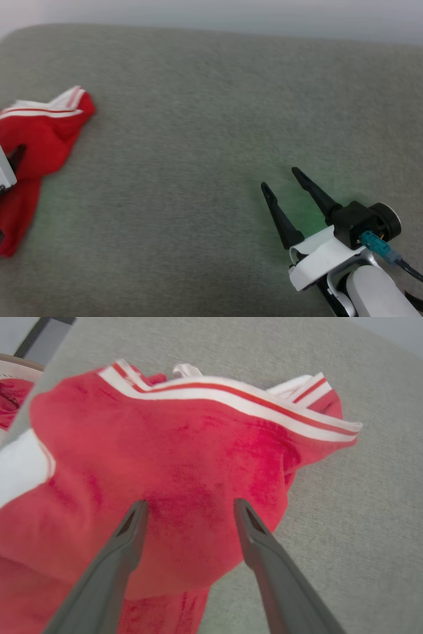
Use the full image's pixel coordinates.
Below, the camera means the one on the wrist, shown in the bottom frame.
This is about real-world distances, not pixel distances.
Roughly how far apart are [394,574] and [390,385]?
0.707 ft

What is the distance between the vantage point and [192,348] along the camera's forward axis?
218 mm

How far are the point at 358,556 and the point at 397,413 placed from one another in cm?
17.6

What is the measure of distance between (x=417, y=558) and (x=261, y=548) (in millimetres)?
228

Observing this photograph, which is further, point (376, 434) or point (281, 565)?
point (376, 434)

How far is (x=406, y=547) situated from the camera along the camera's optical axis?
0.212 metres

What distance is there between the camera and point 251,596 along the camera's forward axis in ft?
0.594

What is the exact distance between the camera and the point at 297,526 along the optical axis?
0.650 feet

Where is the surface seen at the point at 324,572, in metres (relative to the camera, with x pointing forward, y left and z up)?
(0.193, -0.096, -0.083)

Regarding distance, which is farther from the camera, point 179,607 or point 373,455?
point 373,455

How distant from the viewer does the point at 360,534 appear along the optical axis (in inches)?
8.14

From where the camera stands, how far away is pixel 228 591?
17.9 centimetres

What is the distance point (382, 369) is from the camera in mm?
271

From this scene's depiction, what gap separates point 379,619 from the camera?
0.630ft

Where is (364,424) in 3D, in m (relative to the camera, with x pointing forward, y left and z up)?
(0.242, -0.166, 0.055)

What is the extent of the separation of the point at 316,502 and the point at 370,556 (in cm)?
6.8

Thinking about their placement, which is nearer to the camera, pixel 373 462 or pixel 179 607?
pixel 179 607
